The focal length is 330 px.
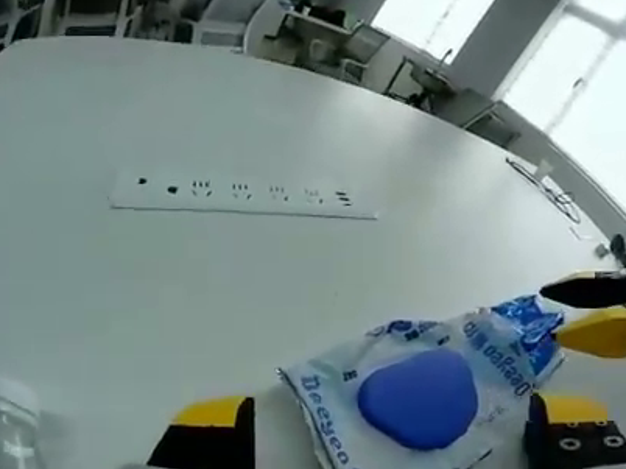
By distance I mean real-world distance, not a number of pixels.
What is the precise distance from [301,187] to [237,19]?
2177 millimetres

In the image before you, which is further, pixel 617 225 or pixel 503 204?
pixel 617 225

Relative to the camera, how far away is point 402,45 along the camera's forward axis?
10.431 ft

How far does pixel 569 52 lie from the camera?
1667 mm

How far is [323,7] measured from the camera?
292.7cm

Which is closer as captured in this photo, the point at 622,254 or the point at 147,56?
the point at 147,56

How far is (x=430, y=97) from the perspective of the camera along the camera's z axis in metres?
2.643

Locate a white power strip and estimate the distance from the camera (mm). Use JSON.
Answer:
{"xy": [243, 192], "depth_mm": 330}

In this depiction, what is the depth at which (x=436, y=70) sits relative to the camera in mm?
2765

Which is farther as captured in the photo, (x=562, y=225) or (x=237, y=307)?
(x=562, y=225)

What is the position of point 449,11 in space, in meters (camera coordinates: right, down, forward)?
(1.277, -2.441, 2.705)

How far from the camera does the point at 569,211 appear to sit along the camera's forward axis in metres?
1.053

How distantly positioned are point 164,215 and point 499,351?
12.71 inches

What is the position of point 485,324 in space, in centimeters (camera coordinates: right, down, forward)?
(16.1, 8.6, 27.2)

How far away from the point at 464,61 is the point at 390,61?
81.0 cm

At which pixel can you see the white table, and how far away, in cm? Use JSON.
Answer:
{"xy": [196, 290], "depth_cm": 22.6}

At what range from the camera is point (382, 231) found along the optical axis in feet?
1.217

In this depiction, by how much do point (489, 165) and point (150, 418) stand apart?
40.05 inches

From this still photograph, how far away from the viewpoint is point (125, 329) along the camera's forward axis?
0.182m

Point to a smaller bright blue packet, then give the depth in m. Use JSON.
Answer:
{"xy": [524, 337], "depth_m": 0.258}
